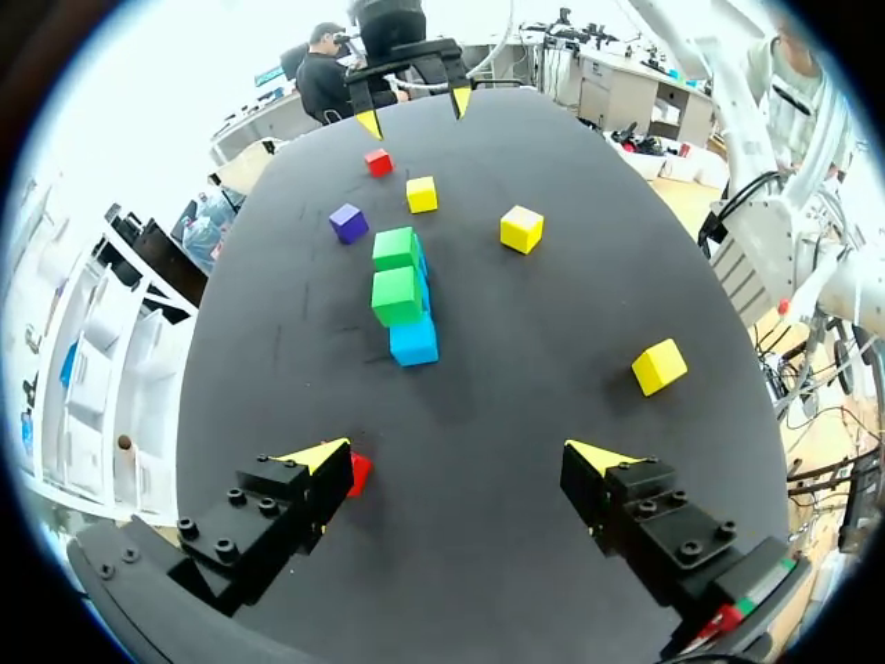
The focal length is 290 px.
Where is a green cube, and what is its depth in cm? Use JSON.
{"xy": [397, 303], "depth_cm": 18.9}
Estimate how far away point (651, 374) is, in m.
0.180
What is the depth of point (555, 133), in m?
0.387
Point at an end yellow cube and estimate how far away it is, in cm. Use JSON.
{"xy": [520, 224], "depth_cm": 24.5}
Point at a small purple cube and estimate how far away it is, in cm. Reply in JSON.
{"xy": [349, 222], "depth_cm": 28.5}
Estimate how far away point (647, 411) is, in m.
0.189
